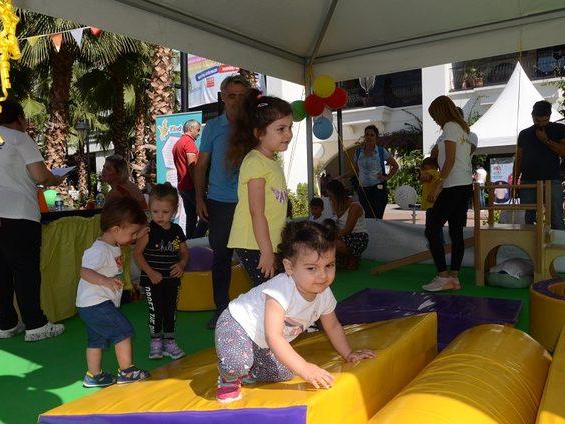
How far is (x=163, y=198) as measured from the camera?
3.32 meters

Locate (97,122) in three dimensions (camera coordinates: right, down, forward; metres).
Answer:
(-7.79, -3.77, 22.96)

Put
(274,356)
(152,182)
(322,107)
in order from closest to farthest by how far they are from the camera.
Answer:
(274,356), (322,107), (152,182)

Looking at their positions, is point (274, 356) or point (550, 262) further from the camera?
point (550, 262)

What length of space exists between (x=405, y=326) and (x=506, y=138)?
1162 centimetres

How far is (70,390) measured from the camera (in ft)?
9.33

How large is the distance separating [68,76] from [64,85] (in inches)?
9.8

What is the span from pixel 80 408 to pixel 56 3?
7.82ft

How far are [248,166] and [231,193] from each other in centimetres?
82

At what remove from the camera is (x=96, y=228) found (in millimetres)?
4505

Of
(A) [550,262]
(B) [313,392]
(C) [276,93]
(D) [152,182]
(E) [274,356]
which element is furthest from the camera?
(C) [276,93]

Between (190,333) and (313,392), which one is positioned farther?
(190,333)

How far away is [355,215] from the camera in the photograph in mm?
5991

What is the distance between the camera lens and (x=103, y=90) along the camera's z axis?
46.4 feet

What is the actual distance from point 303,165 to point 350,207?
15413 mm

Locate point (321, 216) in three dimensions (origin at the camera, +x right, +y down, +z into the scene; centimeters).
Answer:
(48, 6, 681)

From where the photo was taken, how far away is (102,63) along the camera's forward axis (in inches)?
549

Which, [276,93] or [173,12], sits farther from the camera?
[276,93]

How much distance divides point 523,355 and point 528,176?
4.15m

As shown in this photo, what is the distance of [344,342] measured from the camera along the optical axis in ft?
7.40

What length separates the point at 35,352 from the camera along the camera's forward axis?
3.49 meters

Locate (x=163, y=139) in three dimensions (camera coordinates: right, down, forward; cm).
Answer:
(-198, -120, 908)

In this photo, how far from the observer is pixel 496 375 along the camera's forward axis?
78.5 inches
